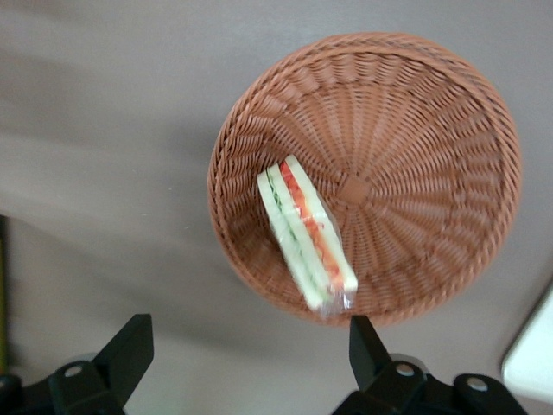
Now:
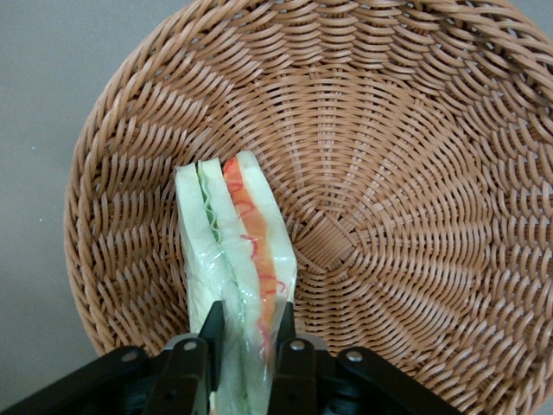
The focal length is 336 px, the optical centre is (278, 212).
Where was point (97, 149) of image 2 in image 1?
[224, 158]
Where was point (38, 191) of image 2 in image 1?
[185, 191]
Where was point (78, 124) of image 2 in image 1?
[197, 146]
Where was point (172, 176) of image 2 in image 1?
[259, 161]
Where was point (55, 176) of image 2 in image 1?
[192, 180]
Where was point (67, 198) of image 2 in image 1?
[216, 189]
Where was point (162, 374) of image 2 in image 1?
on the gripper
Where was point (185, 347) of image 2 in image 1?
on the gripper
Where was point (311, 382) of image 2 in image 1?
on the gripper
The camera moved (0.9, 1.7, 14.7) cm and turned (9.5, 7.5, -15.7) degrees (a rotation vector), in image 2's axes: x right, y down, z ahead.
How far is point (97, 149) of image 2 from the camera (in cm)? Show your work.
In image 1: (224, 158)
Lens distortion: small
Without the rotation = (224, 158) rotated by (-9.5, -7.5, 15.7) degrees = (189, 194)
Disparity in x = 189 - 97 = 92 px
Pixels from centre = 189 - 278 = -89 px
Depth = (focal length · move right - pixels from centre · move ahead) / disparity = (336 · 0.9 - (-89) · 14.7) / 92 = (302.4 - (-1308.3)) / 92 = 1610.7 / 92 = 17.5 cm
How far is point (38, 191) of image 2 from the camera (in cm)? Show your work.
In image 1: (185, 191)
Lens distortion: small
Without the rotation = (185, 191) rotated by (-9.5, -7.5, 15.7) degrees = (138, 215)
Disparity in x = 138 - 38 = 100 px
Pixels from centre = 138 - 278 = -140 px
Depth = (focal length · move right - pixels from centre · move ahead) / disparity = (336 · 0.9 - (-140) · 14.7) / 100 = (302.4 - (-2058)) / 100 = 2360.4 / 100 = 23.6 cm
